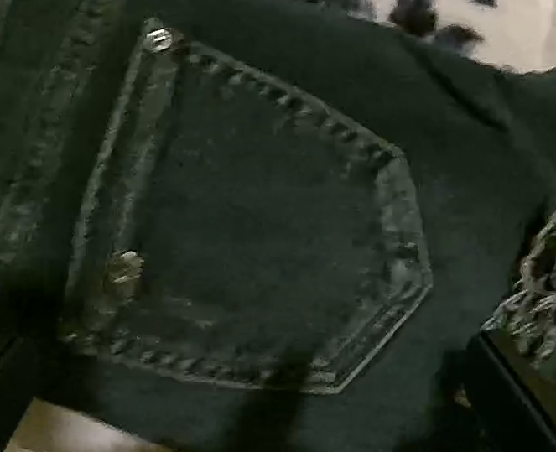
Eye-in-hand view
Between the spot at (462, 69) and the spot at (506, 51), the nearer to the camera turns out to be the spot at (462, 69).
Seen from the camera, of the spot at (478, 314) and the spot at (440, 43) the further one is the spot at (440, 43).
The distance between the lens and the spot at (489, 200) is 0.19 metres.
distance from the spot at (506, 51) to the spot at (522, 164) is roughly 0.07 metres
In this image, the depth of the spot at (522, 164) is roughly 0.20 metres.
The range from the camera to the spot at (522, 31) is 0.23 metres.
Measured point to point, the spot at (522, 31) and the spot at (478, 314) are 0.15 metres apart.
